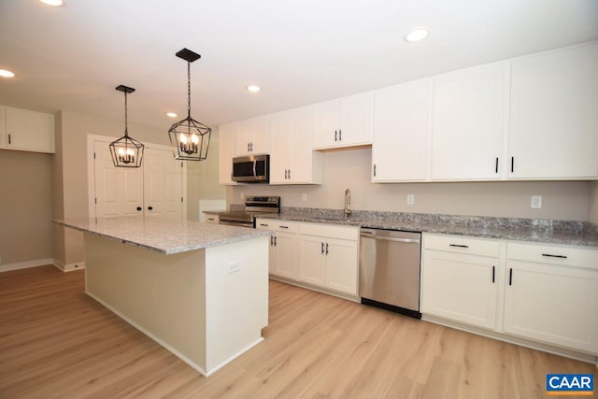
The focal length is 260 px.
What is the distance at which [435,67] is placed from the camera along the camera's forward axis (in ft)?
7.97

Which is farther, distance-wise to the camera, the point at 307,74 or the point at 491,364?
the point at 307,74

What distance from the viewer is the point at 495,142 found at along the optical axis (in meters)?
2.35

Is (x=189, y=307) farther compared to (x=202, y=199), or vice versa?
(x=202, y=199)

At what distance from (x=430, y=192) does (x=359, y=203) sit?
0.85 meters

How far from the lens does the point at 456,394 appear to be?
1.62 meters

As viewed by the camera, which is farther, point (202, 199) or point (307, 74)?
point (202, 199)

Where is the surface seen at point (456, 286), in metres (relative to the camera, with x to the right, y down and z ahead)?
(1.40, 0.77, 2.32)

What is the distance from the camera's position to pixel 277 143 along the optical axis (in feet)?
12.6

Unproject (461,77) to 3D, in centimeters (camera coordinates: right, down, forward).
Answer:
(154, -116, 247)

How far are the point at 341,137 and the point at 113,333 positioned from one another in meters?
3.04

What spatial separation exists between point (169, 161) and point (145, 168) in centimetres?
49

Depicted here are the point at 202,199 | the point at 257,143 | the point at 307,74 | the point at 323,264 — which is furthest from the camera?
the point at 202,199

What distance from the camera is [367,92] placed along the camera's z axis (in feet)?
9.82

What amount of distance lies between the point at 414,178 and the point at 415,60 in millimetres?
1125

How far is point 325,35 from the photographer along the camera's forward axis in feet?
6.40

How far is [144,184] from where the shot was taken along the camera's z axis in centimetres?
487

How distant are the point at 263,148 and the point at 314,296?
227cm

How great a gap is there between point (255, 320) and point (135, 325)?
1191mm

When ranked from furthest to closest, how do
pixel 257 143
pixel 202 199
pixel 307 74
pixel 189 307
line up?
pixel 202 199 > pixel 257 143 > pixel 307 74 > pixel 189 307

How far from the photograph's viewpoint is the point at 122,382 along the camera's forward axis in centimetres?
170

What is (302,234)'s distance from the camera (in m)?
3.27

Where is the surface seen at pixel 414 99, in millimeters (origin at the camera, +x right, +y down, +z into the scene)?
(1201, -1040, 2709)
